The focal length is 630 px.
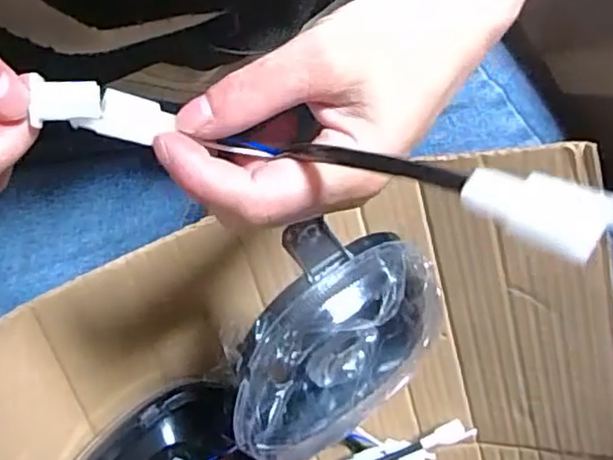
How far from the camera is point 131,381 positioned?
37.3cm

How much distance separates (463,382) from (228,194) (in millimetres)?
299

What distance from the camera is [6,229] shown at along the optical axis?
1.175 ft

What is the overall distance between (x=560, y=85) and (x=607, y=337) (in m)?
0.16

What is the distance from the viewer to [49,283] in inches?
14.20

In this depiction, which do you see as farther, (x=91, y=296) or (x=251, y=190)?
(x=91, y=296)

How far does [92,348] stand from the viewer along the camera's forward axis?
1.171ft

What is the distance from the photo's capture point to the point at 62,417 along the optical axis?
354 millimetres

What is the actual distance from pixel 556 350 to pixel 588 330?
0.083ft

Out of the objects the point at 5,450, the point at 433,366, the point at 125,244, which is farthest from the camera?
the point at 433,366

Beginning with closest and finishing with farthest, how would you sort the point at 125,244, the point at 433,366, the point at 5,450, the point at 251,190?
the point at 251,190
the point at 5,450
the point at 125,244
the point at 433,366

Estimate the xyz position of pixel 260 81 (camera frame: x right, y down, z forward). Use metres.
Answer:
(-0.014, -0.046, 0.192)

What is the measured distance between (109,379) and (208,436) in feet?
0.22

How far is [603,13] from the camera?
383 mm

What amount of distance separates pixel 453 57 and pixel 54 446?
0.986 ft

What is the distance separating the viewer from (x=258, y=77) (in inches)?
7.57

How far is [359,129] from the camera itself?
0.632 feet

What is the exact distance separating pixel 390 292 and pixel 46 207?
0.21 m

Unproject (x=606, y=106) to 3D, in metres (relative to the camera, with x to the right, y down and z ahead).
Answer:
(0.180, -0.075, 0.398)

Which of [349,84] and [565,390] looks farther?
[565,390]

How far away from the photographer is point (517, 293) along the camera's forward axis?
1.264 feet

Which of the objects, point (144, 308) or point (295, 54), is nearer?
point (295, 54)

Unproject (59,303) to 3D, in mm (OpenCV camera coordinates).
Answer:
(-137, 41, 341)
